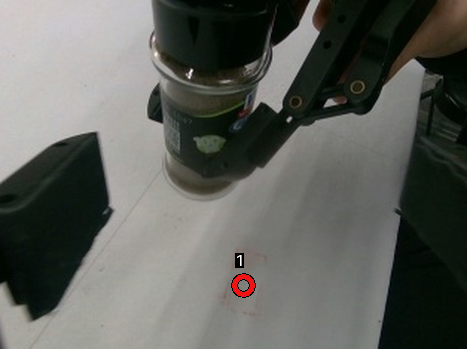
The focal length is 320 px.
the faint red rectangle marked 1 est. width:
0.023 metres
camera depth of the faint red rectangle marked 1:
0.228 metres
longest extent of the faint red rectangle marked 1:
0.046 metres
